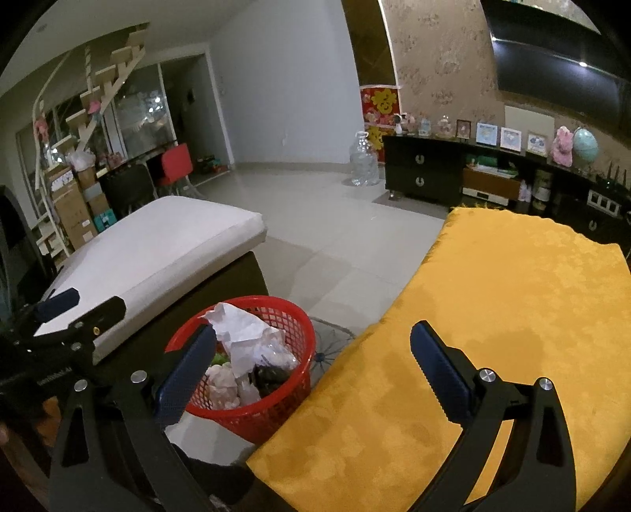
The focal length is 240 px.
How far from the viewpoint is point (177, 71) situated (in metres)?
3.060

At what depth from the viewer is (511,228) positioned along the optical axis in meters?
0.403

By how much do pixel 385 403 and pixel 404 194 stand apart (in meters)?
1.547

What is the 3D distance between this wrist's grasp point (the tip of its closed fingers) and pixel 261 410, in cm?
13.6

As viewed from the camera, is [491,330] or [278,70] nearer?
[491,330]

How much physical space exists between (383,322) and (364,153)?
172.4 centimetres

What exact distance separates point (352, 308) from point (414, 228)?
2.074 feet

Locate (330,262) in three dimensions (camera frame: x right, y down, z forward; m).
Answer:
(0.074, 0.009, 1.095)

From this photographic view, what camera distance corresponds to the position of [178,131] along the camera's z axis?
4.023 metres

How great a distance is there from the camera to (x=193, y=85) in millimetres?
3051

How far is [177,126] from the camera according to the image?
395.2 centimetres

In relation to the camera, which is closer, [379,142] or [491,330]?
[491,330]

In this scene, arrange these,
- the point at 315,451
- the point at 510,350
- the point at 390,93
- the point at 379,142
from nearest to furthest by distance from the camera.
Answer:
the point at 315,451 < the point at 510,350 < the point at 390,93 < the point at 379,142

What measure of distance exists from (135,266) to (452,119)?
157.4 centimetres

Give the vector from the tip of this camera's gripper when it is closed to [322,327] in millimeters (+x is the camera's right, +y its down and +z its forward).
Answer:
(17, 110, 386)

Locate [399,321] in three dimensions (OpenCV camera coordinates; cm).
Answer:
(10.8, 7.8, 28.7)

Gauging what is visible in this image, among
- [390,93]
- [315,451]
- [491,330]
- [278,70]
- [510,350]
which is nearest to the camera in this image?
[315,451]

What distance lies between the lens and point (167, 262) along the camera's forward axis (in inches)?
18.42

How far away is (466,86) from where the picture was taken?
3.477 feet

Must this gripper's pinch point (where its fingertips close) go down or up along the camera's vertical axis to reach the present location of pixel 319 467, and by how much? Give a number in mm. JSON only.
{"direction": "down", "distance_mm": 151}

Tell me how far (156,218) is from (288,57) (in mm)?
2216

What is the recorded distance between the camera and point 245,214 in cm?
61.0

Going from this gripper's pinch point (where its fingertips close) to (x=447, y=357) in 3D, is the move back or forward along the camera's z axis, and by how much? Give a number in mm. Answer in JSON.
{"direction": "back", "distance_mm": 54}

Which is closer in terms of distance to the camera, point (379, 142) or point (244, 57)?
point (379, 142)

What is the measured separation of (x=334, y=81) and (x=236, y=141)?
2.016 meters

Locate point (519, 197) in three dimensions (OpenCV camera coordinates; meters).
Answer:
(1.137, -0.346, 0.957)

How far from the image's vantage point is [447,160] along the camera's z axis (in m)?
1.133
